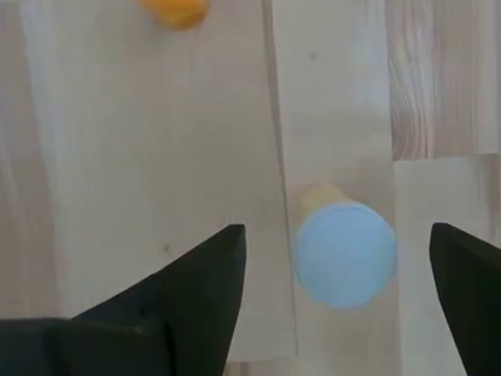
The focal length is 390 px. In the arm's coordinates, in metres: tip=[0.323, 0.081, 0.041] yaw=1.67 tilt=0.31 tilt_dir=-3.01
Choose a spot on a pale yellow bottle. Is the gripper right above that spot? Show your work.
Pale yellow bottle: at (343, 250)
Where the gripper would land: (331, 235)
Error right in the image: about 0.001 m
Error up in the image: about 0.000 m
Image right, in the arm's axes = (cos(yaw), sin(yaw)) = (cos(1.67), sin(1.67)) = (-0.099, 0.995)
Image up, in the arm's axes = (-sin(yaw), cos(yaw)) = (-0.995, -0.099)
Move = error right * image right + error up * image up = 0.001 * (-0.099, 0.995) + 0.000 * (-0.995, -0.099) = (0.000, 0.001) m
Goal = tip + move = (0.323, 0.081) + (0.000, 0.001) = (0.323, 0.082) m
Length of the move = sqrt(0.000^2 + 0.001^2) = 0.001 m
Lined up (within 0.02 m)? 0.001 < 0.02, so yes
